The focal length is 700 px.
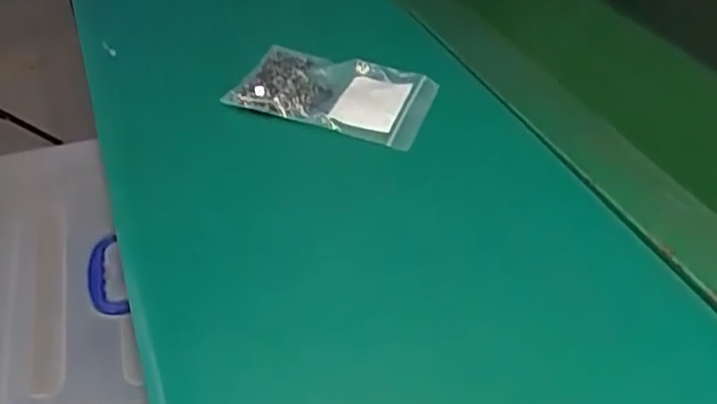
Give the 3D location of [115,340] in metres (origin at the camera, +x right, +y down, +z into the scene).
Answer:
(-0.394, 0.225, 1.128)

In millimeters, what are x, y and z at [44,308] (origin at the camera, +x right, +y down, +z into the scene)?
(-397, 135, 881)

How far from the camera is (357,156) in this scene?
557mm

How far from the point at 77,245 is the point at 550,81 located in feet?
2.64

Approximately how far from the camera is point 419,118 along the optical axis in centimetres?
55.3

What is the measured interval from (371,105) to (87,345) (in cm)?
82.6

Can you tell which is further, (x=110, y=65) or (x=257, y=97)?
(x=110, y=65)

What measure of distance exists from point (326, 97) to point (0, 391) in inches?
21.51

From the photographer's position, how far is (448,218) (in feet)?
1.79

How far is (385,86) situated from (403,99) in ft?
0.08

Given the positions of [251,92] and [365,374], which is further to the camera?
[365,374]

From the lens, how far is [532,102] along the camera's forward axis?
1.19 meters

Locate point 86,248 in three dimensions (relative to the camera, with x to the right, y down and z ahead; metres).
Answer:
(-0.398, 0.068, 1.019)

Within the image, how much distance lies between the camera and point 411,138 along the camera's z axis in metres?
0.54

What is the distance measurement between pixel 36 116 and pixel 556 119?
4.383ft

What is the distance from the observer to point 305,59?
0.59 metres

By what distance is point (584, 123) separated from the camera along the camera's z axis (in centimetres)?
114.8

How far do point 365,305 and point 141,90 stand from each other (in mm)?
557

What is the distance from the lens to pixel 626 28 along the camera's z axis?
3.385 feet

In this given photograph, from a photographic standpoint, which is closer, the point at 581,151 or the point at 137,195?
the point at 581,151

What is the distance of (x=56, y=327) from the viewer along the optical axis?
2.689 ft

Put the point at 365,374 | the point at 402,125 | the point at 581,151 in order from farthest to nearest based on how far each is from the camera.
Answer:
the point at 581,151, the point at 365,374, the point at 402,125

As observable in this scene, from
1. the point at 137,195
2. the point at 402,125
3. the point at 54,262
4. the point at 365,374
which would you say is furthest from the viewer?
the point at 137,195
